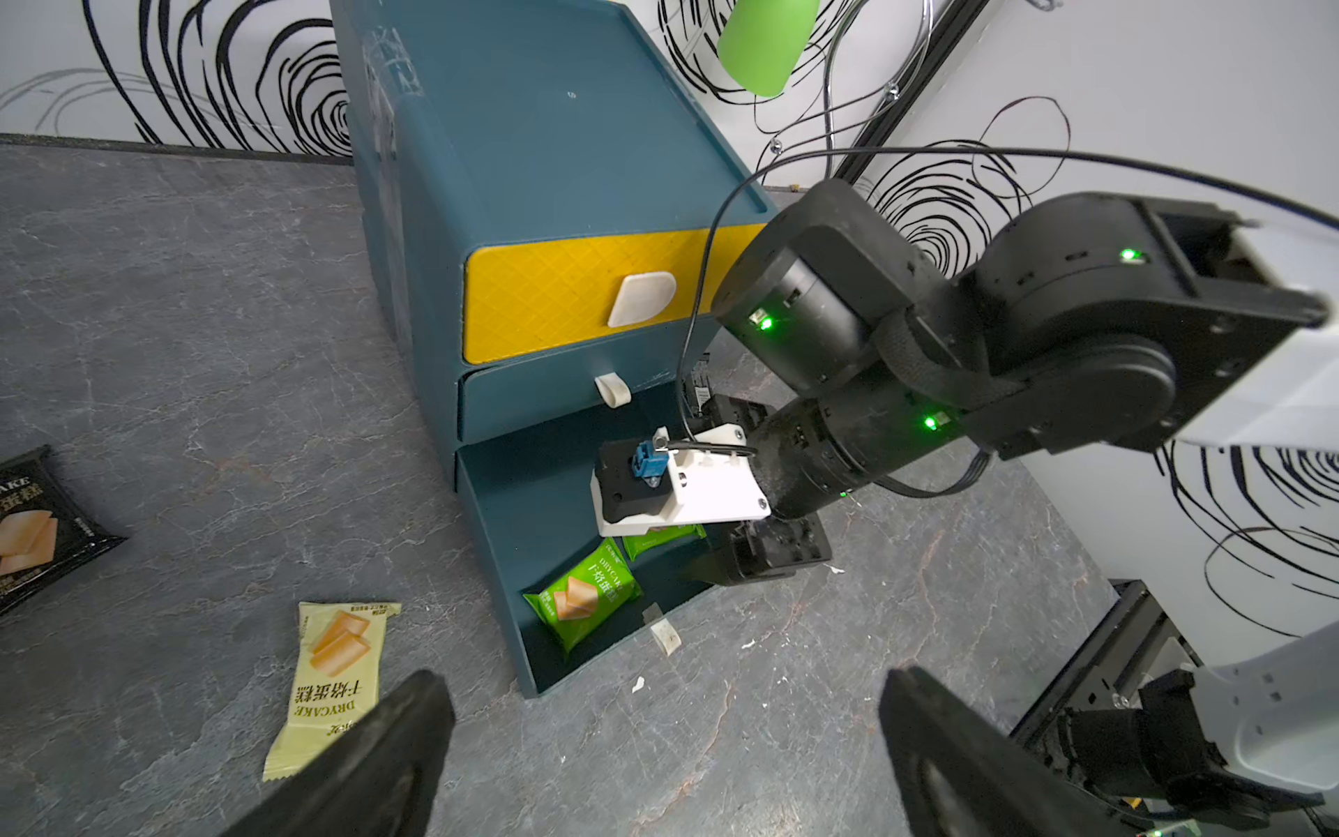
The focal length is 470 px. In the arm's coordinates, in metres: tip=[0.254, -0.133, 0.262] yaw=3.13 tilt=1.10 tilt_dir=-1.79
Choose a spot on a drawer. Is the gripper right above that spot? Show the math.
Drawer: at (518, 393)
Where the gripper would land: (509, 733)
Offset right in the picture ~ -0.037 m
Offset up in the picture ~ 0.152 m
Picture right, in the arm's axes = (cos(yaw), sin(yaw)) = (cos(3.13), sin(3.13)) = (-1.000, 0.012)
Picture up, in the arm's axes = (-sin(yaw), cos(yaw)) = (-0.012, -1.000)
Move = offset right * picture right + offset up * picture up = -0.037 * (-1.000, 0.012) + 0.152 * (-0.012, -1.000) = (0.035, -0.152) m
Goal = tip + move = (0.254, -0.133) + (0.035, -0.152) = (0.289, -0.285) m
Distance to move = sqrt(0.035**2 + (-0.152)**2) = 0.156 m
Lined up (within 0.02 m)? 0.156 >= 0.02, so no
